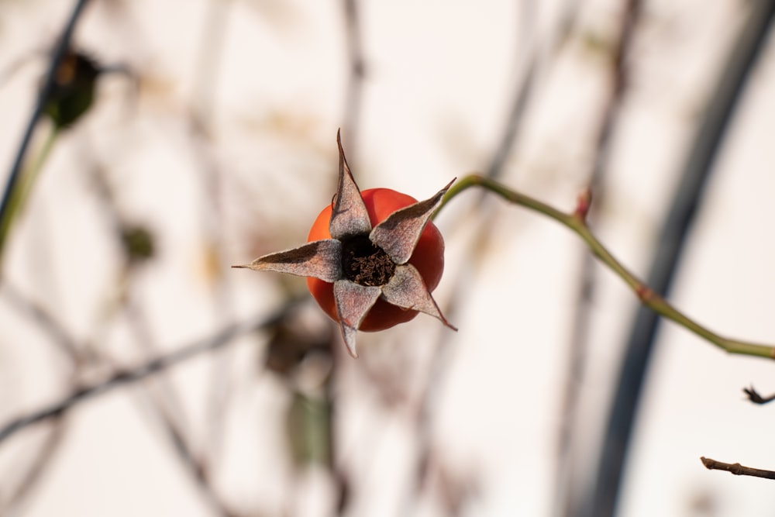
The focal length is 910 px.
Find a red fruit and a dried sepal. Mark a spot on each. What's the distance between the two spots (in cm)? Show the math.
Red fruit: at (418, 260), depth ~ 11.3 cm
Dried sepal: at (348, 204), depth ~ 11.4 cm
Offset across the image ~ 1.1 cm
Depth offset = 11.4 - 11.3 = 0.1 cm
Total distance = sqrt(offset across the image**2 + depth offset**2) = sqrt(1.1**2 + 0.1**2) = 1.1 cm
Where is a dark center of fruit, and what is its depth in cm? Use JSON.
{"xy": [366, 262], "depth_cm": 11.5}
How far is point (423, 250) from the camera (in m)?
0.11
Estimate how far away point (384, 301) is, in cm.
11.2
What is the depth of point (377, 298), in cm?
11.1
